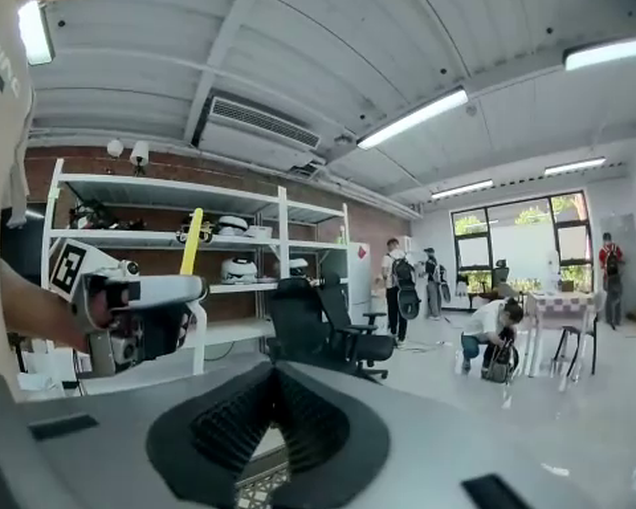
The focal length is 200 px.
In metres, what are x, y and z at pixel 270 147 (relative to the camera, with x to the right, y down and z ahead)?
(-0.509, -1.249, 2.136)

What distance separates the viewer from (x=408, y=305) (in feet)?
9.43

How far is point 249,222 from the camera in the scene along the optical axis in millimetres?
2354

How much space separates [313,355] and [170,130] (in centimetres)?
296.0

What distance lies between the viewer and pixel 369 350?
1.58 metres

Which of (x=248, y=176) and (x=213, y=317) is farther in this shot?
(x=248, y=176)

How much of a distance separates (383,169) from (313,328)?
3.08 m

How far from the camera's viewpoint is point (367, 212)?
424.2cm

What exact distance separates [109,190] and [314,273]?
2.67 meters

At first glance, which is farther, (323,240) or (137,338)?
(323,240)

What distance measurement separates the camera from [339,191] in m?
3.40

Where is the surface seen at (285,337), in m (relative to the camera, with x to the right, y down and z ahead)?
(-0.262, 0.707, 1.605)

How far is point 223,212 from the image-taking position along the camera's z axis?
2.09 m

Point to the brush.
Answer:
[191, 233]

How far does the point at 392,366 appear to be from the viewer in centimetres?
214.0

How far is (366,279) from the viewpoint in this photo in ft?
9.42

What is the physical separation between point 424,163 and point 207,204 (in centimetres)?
353.6

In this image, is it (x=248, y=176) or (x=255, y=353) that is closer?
(x=255, y=353)
